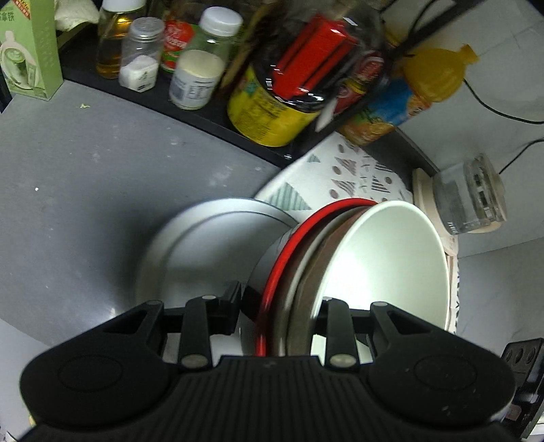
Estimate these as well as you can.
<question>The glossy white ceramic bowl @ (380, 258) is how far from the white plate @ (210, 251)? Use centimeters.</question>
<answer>Approx. 15.5cm.</answer>
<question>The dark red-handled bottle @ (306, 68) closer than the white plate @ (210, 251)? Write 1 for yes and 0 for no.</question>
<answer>1</answer>
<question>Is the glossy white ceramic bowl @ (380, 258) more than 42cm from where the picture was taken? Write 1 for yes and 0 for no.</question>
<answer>0</answer>
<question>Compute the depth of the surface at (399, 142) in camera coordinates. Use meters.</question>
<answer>Approx. 0.472m.</answer>
